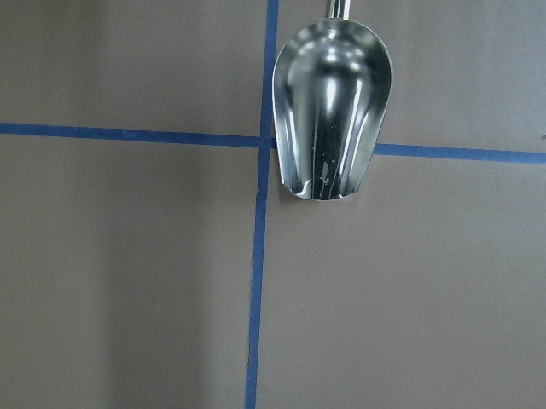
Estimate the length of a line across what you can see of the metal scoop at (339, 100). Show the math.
True size: about 9.4 cm
Edge pixels: (272, 100), (387, 100)
Size in the image = 387 - 272 = 115 px
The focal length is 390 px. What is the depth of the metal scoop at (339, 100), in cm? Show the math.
Depth = focal length * true size / size in the image = 390 * 9.4 / 115 = 31.9 cm
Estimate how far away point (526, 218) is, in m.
0.36
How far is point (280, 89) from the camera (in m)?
0.33
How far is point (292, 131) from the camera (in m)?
0.33
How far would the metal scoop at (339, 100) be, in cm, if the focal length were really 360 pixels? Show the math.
Depth = focal length * true size / size in the image = 360 * 9.4 / 115 = 29.4 cm
